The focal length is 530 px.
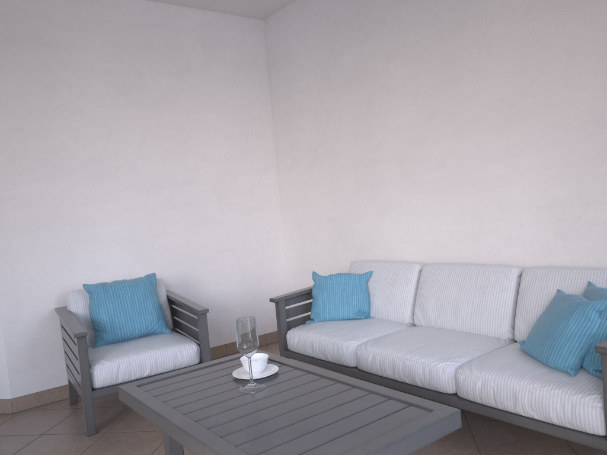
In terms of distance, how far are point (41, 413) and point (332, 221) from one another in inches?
96.5

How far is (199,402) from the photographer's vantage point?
2.01 m

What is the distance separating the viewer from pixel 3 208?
11.4ft

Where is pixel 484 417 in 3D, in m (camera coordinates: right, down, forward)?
(0.94, 0.99, 2.74)

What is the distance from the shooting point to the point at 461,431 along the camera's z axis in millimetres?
2613

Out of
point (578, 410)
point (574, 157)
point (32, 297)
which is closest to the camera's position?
point (578, 410)

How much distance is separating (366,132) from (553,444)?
2.32 m

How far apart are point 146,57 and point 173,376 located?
2.70 metres

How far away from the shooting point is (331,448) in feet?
5.01

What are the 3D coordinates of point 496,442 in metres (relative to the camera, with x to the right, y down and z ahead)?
(0.90, 1.01, 2.46)

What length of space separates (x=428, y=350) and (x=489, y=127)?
1339 mm

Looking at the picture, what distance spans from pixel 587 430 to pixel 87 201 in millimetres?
3328

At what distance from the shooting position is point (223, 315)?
4415mm

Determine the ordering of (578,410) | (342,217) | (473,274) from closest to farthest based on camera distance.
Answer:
(578,410)
(473,274)
(342,217)

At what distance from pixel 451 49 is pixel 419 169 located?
0.76 m

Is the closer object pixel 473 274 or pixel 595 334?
pixel 595 334

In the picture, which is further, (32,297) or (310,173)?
(310,173)

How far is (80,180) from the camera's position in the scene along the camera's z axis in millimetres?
3763

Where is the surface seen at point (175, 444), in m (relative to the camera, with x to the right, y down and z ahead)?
(-0.52, 0.89, 2.15)

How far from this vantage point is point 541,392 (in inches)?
81.3

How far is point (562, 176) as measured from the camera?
273 centimetres

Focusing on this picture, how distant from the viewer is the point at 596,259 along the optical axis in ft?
8.64

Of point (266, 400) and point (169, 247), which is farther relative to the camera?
point (169, 247)
